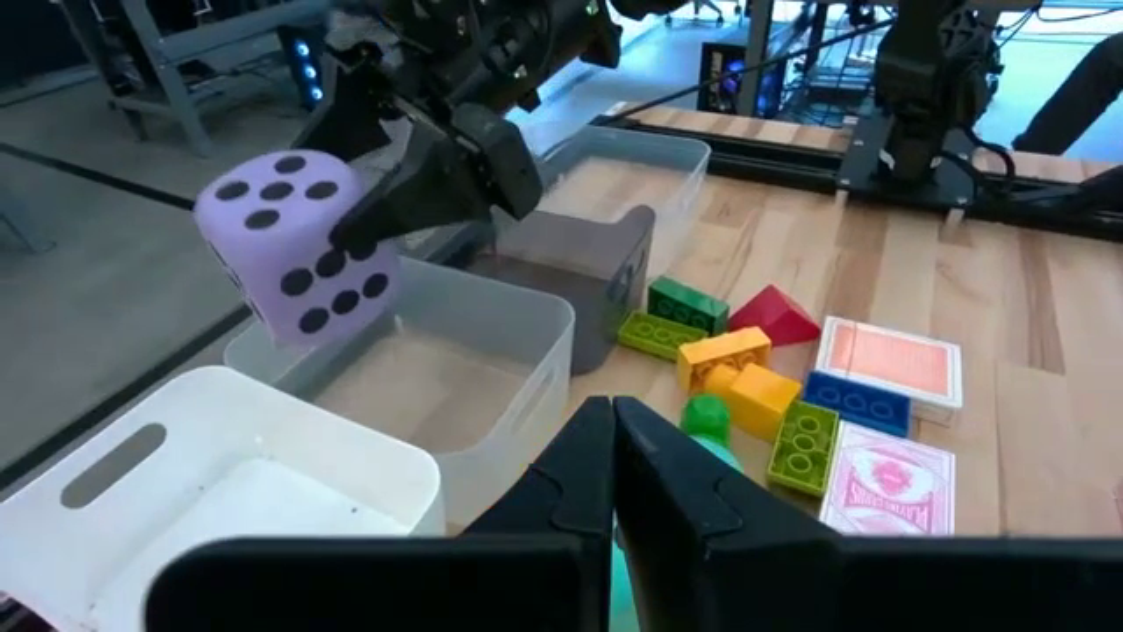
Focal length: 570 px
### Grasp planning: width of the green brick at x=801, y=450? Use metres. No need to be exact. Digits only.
0.03

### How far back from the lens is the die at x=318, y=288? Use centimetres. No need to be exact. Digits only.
29

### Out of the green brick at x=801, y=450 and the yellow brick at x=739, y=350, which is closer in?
green brick

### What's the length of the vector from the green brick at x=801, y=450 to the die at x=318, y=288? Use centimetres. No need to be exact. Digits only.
29

